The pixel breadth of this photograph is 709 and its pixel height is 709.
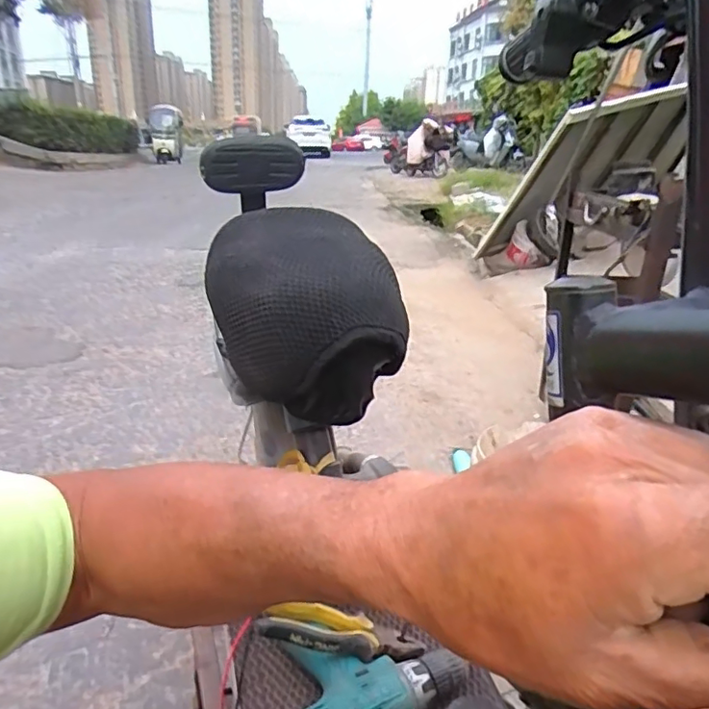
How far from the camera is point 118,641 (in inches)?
43.29

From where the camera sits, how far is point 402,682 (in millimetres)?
546

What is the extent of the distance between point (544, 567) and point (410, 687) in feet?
1.572

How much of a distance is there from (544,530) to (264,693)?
1.833 feet

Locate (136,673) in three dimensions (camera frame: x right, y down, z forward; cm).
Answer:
(-40.7, 59.4, 102.2)

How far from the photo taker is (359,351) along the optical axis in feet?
1.737

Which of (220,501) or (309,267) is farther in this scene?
(309,267)

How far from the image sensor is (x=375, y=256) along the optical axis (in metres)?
0.656

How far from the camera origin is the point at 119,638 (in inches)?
43.51

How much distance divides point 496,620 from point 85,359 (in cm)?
274.6

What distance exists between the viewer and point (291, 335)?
537 millimetres

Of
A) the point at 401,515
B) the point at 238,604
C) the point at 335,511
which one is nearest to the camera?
the point at 401,515

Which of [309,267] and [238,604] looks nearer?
[238,604]

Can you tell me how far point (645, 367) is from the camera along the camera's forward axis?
0.199m

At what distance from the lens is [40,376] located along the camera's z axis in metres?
2.377

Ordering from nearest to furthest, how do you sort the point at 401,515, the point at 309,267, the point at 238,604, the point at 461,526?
the point at 461,526 < the point at 401,515 < the point at 238,604 < the point at 309,267

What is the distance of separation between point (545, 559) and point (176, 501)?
7.80 inches

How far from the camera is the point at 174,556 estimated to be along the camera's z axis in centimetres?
27.0

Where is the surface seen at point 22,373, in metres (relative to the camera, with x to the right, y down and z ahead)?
(-1.428, 0.082, 2.385)

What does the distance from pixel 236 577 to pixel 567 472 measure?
6.58 inches

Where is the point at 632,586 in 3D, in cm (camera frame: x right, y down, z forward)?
(6.7, 5.6, 13.8)

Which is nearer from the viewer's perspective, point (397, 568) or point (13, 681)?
point (397, 568)

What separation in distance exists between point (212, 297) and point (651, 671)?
55.9 centimetres
